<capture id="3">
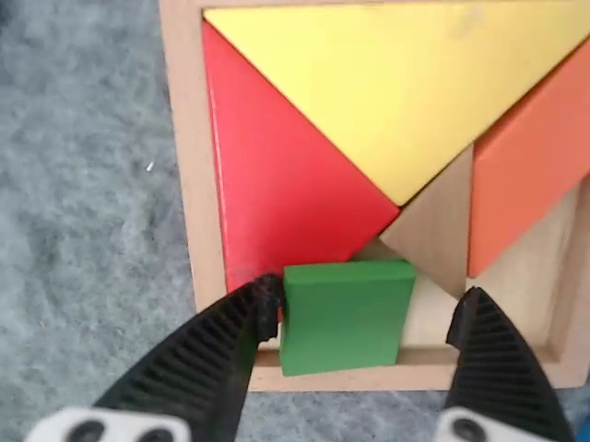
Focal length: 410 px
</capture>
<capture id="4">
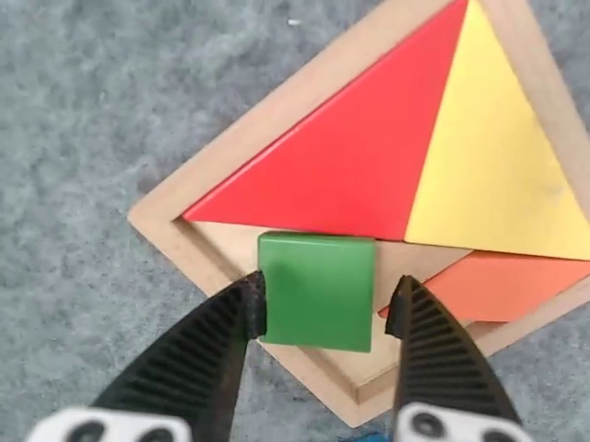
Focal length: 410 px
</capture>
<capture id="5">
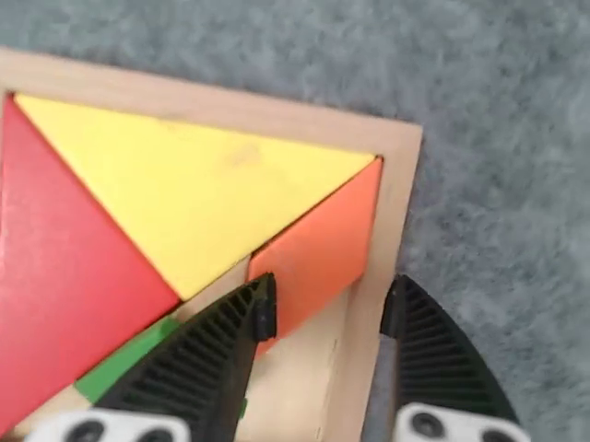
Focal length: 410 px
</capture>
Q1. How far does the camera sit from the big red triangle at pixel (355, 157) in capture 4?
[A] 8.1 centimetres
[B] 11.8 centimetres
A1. [B] 11.8 centimetres

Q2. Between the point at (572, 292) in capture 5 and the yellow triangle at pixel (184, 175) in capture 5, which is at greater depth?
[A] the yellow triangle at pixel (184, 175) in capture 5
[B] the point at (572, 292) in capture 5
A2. [B] the point at (572, 292) in capture 5

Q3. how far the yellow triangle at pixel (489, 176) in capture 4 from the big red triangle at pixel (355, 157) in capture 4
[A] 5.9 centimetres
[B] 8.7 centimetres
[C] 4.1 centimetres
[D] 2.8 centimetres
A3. [C] 4.1 centimetres

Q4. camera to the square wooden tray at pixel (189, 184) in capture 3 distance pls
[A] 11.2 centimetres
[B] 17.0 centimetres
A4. [A] 11.2 centimetres

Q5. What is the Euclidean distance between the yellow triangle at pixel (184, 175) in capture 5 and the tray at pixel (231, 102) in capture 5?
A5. 2.4 centimetres

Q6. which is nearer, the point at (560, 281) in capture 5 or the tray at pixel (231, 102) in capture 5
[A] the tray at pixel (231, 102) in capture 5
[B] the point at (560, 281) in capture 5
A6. [A] the tray at pixel (231, 102) in capture 5

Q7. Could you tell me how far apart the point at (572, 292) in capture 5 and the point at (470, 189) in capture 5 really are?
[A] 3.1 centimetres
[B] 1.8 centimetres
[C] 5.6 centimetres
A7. [C] 5.6 centimetres

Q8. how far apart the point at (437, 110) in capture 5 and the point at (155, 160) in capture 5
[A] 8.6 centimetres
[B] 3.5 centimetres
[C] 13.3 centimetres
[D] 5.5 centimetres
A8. [A] 8.6 centimetres

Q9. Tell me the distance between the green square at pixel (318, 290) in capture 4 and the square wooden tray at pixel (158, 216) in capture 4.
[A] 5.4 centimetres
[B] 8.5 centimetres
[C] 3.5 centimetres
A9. [A] 5.4 centimetres

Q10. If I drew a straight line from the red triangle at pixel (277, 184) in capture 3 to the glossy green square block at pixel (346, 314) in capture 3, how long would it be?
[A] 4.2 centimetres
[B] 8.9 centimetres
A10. [A] 4.2 centimetres

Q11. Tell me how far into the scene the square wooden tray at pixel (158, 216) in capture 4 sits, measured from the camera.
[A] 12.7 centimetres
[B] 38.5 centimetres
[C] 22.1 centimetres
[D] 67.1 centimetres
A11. [A] 12.7 centimetres

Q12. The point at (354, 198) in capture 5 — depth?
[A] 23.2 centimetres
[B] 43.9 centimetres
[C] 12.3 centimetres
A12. [C] 12.3 centimetres

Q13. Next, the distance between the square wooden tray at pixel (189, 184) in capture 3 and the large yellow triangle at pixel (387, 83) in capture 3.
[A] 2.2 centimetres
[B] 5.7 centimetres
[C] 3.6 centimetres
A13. [B] 5.7 centimetres

